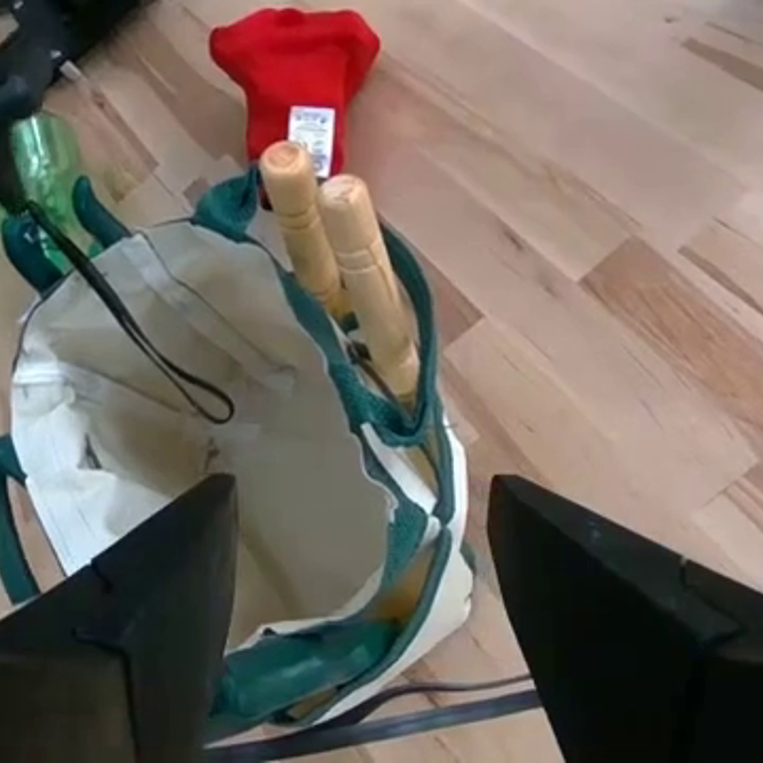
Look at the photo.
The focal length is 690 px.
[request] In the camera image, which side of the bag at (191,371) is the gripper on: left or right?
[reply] right
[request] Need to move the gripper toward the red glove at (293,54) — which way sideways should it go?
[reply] left
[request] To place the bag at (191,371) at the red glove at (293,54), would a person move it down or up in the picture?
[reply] up
